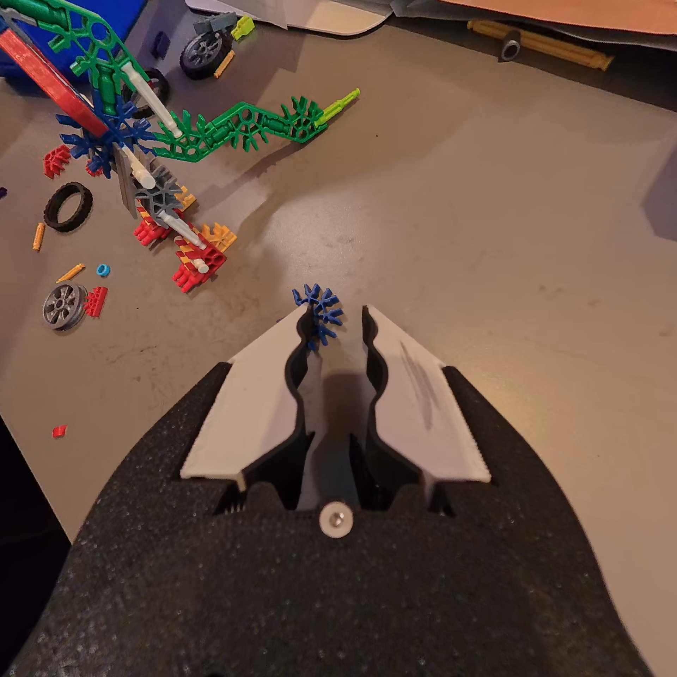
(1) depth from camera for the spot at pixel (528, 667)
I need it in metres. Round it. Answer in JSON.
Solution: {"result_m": 0.04}
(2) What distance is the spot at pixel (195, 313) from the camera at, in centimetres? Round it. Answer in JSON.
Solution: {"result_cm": 19}
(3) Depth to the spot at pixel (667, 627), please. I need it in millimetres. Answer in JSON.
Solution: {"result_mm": 100}
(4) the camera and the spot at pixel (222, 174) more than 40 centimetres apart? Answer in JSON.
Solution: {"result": false}
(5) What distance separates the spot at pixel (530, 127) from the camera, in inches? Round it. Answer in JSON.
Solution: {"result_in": 6}
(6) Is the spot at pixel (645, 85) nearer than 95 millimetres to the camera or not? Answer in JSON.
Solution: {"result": false}
